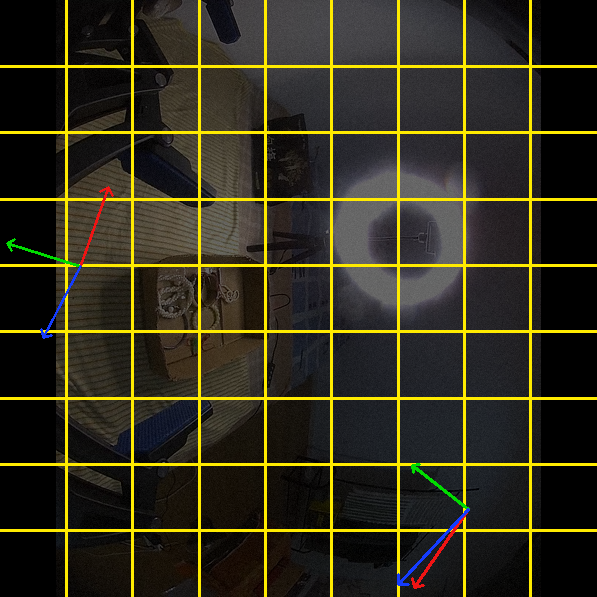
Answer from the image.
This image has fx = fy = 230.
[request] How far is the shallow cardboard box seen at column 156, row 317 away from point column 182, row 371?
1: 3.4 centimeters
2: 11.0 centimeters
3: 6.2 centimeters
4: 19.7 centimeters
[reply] 2
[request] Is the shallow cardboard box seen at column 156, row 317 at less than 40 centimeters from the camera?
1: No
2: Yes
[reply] 2
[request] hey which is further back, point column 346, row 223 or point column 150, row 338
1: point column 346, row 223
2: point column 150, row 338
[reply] 1
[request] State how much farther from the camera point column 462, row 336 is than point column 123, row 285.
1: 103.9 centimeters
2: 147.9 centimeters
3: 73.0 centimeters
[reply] 1
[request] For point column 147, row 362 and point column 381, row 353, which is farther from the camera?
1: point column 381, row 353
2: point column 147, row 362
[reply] 1
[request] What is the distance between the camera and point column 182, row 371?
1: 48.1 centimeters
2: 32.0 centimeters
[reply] 2
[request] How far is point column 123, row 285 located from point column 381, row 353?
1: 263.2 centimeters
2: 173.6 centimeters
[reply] 2
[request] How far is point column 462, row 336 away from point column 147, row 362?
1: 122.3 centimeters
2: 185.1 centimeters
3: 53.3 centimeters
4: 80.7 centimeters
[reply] 2
